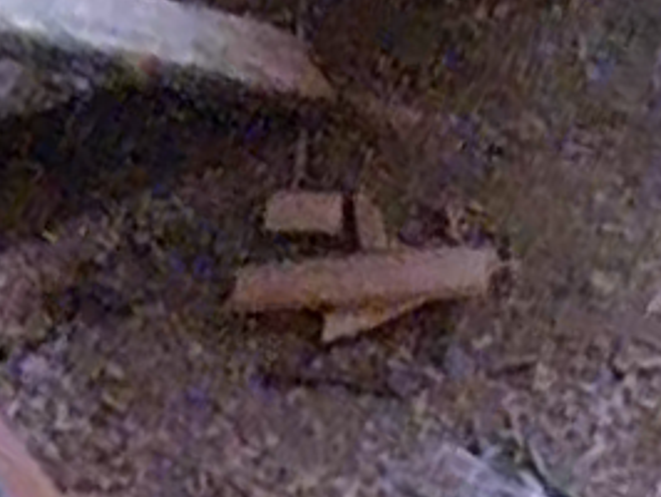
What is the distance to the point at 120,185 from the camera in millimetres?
886

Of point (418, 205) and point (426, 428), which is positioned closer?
point (426, 428)

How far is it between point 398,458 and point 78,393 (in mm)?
175

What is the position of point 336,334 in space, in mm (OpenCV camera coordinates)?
(3, 45, 806)

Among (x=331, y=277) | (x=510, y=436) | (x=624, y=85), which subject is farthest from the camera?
(x=624, y=85)

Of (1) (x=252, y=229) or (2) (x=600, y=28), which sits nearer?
(1) (x=252, y=229)

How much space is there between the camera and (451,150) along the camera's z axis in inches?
36.02

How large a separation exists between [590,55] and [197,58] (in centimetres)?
25.2

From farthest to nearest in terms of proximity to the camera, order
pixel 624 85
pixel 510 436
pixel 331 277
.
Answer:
pixel 624 85 → pixel 331 277 → pixel 510 436

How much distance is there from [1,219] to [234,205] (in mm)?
134

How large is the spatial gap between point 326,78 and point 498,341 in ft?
0.773

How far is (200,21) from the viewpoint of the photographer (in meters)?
0.940

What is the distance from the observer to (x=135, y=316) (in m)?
0.826

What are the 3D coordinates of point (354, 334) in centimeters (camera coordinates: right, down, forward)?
(1.2, 4.5, 80.3)

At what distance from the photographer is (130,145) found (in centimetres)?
89.8

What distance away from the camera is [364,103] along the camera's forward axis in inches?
37.34

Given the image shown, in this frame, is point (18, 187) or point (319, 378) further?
point (18, 187)

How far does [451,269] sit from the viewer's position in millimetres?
829

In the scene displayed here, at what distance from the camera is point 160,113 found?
89.4cm

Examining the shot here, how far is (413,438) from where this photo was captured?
0.755 meters

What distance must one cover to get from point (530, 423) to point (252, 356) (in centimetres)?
14.9

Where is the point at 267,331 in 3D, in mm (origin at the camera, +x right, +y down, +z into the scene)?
(-34, 44, 810)

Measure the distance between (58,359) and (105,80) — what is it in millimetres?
173
